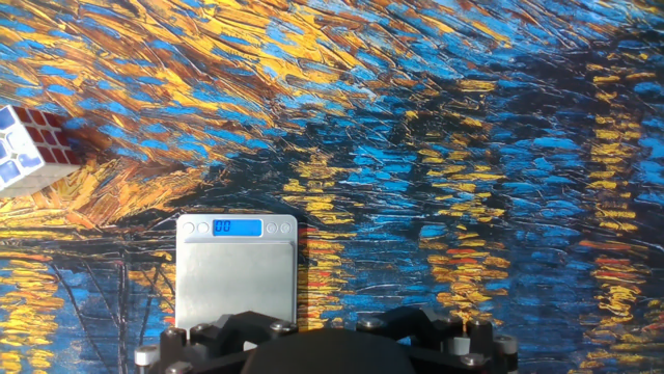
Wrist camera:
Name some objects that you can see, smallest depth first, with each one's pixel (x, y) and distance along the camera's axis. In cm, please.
1. rubik's cube: [35, 153], 36.5 cm
2. silver digital scale: [226, 263], 41.0 cm

